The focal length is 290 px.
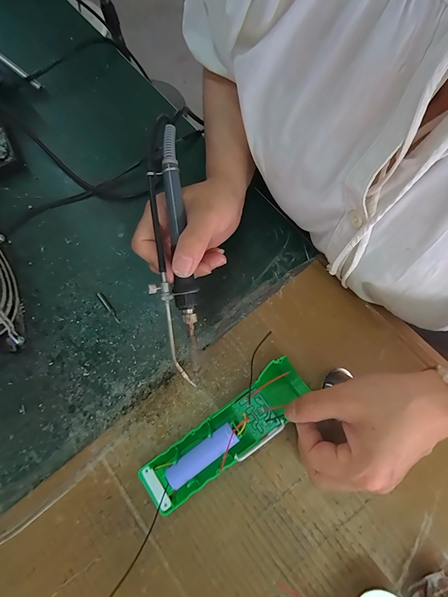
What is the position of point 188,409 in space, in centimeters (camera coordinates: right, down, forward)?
(-3.3, 10.3, 27.3)

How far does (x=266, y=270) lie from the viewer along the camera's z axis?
0.312m

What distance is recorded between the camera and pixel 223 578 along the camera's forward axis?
0.771 ft

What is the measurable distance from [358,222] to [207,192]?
0.123m

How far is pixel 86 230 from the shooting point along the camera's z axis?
1.080 feet

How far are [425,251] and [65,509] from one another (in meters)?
0.342

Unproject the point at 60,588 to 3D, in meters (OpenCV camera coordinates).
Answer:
(-0.130, 0.231, 0.234)

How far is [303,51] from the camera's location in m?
0.185

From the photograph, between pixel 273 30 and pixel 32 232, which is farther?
pixel 32 232

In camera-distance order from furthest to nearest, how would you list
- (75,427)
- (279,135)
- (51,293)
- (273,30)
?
(51,293) → (75,427) → (279,135) → (273,30)

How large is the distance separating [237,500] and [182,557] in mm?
61

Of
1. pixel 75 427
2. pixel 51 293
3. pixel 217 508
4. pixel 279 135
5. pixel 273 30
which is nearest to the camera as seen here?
pixel 273 30

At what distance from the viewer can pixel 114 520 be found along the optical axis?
0.248 metres

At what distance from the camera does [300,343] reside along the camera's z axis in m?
0.286

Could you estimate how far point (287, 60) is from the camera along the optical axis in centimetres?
19.3

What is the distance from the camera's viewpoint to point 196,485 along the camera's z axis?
0.788 feet

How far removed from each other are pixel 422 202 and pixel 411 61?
73mm

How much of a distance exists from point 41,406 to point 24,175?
255 millimetres

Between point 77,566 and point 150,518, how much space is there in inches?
2.62

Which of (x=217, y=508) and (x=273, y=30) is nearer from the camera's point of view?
(x=273, y=30)

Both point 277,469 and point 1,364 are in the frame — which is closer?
point 277,469

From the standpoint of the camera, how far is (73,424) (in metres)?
0.276

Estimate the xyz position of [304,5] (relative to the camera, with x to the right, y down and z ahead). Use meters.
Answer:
(0.046, -0.167, 0.167)
